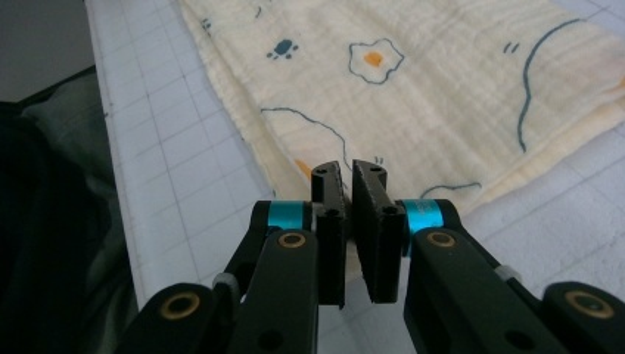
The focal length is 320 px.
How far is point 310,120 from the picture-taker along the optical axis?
0.15m

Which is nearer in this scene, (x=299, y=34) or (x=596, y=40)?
(x=596, y=40)

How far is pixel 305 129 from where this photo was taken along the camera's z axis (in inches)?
5.85

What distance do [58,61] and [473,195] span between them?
73.04 inches

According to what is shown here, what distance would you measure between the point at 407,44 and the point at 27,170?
0.977 feet

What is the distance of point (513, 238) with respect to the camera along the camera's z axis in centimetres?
10.8

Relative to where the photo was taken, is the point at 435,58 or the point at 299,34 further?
the point at 299,34

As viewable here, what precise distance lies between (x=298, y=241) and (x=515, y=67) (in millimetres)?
133

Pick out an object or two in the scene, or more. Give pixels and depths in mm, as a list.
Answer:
- cloth (442, 89): 143 mm

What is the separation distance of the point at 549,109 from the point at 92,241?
1.000ft

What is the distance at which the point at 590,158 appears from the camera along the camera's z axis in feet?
0.38

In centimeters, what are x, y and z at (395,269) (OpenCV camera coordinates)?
(2.1, 2.3, 8.0)

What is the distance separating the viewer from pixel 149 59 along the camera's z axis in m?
0.20

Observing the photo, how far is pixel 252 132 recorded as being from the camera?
154 mm

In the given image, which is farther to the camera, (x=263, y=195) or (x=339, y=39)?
(x=339, y=39)

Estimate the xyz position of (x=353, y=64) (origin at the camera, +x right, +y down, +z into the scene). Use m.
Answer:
(0.021, -0.057, 0.162)

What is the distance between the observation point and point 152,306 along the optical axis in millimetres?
54

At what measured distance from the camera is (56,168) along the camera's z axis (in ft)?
0.86
